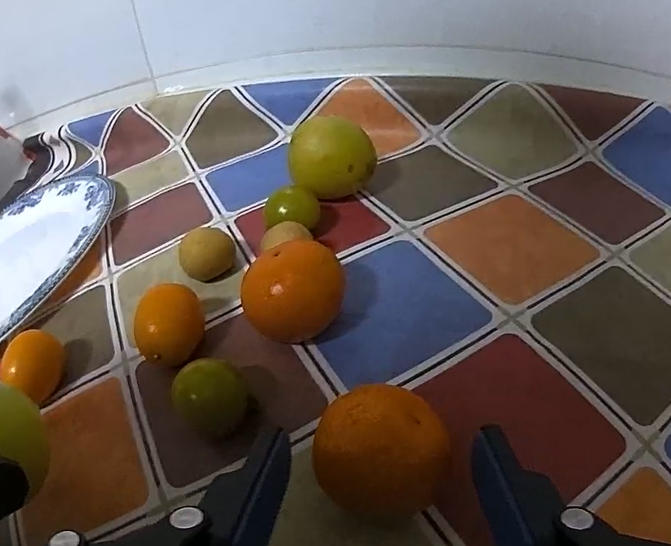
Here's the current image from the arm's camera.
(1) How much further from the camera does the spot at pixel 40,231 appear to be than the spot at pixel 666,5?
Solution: 9.6 cm
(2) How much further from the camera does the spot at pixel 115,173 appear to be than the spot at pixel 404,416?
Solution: 23.9 cm
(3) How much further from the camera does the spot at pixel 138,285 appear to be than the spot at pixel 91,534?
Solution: 10.1 cm
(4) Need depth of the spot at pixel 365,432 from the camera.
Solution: 11.0 cm
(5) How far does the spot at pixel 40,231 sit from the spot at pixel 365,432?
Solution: 32.4 cm
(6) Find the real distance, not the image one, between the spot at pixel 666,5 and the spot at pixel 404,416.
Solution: 33.5 cm
